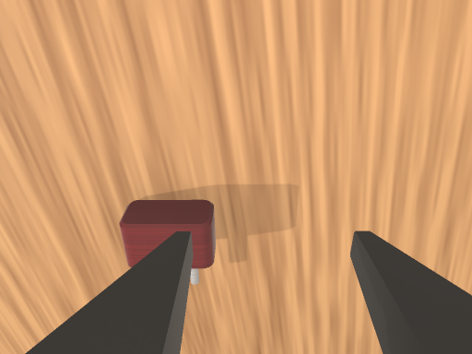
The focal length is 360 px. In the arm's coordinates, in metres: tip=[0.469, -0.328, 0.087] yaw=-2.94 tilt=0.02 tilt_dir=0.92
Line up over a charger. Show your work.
Charger: pixel (163, 221)
Where the gripper would land: (262, 157)
Error right in the image ≈ -0.043 m
Error up in the image ≈ -0.023 m
Image right, in the arm's axes = (cos(yaw), sin(yaw)) = (cos(-2.94), sin(-2.94)) = (-0.980, -0.200)
Image up, in the arm's axes = (-sin(yaw), cos(yaw)) = (0.200, -0.980)
Move = error right × image right + error up × image up = -0.043 × (-0.980, -0.200) + (-0.023) × (0.200, -0.980) = (0.038, 0.031) m
Goal = tip + move = (0.469, -0.328) + (0.038, 0.031) = (0.507, -0.297) m
Distance to move = √(0.038² + 0.031²) = 0.049 m
Lined up already (within 0.02 m)? 0.049 ≥ 0.02, so no
